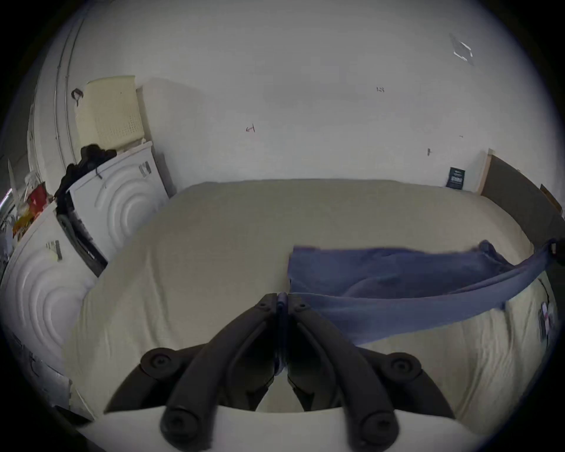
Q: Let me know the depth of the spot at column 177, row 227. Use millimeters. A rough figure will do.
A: 533
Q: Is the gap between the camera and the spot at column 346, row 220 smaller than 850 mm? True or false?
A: true
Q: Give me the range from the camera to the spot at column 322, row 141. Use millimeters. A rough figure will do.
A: 726
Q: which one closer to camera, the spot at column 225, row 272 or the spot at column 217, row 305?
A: spot at column 217, row 305
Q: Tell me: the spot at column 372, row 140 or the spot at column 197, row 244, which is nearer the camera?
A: spot at column 197, row 244
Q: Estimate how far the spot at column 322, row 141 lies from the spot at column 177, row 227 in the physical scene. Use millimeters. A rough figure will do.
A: 730
